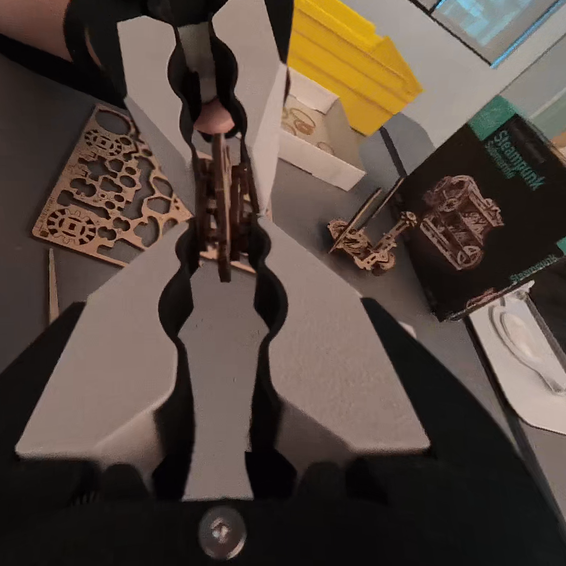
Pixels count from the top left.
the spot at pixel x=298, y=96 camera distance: 583 millimetres.
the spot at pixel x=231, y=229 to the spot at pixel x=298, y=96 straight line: 532 millimetres.
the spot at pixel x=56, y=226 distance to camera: 233 millimetres.
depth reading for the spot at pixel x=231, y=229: 122 millimetres.
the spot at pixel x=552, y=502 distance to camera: 403 millimetres.
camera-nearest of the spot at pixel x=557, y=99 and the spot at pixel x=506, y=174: The spot at pixel x=506, y=174.
